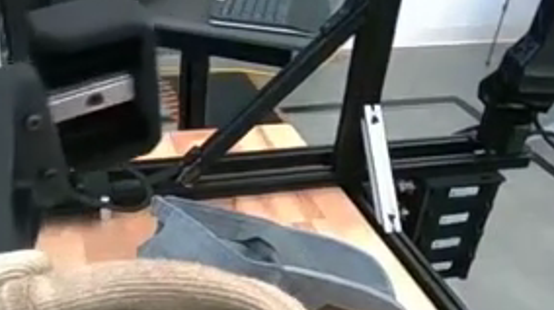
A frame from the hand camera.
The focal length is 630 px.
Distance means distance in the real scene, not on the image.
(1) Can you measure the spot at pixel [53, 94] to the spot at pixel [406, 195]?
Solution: 728 mm
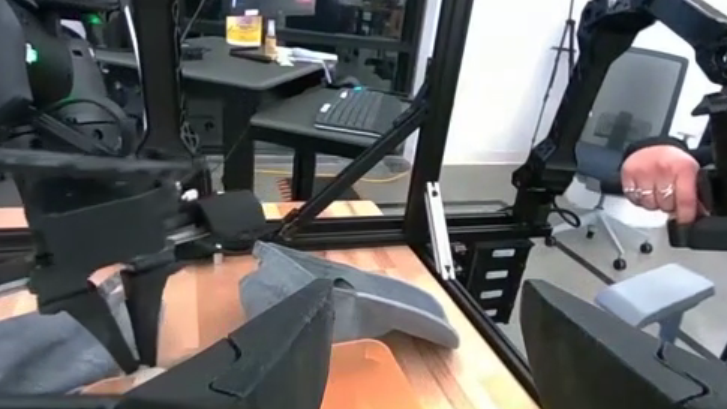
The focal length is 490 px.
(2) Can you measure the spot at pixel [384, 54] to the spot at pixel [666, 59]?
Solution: 1946 mm
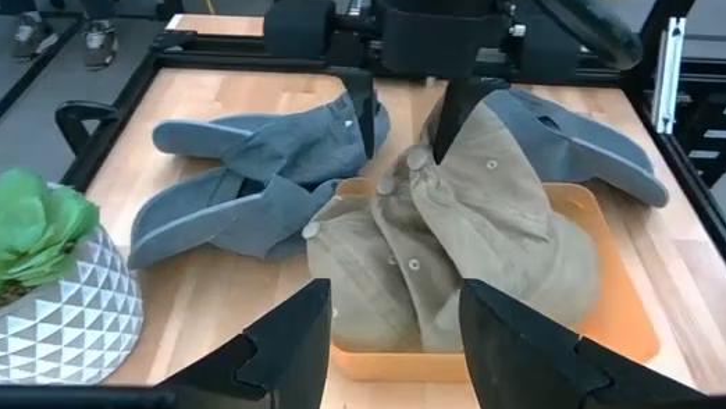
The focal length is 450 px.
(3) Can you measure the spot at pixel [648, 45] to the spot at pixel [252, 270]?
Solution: 636 mm
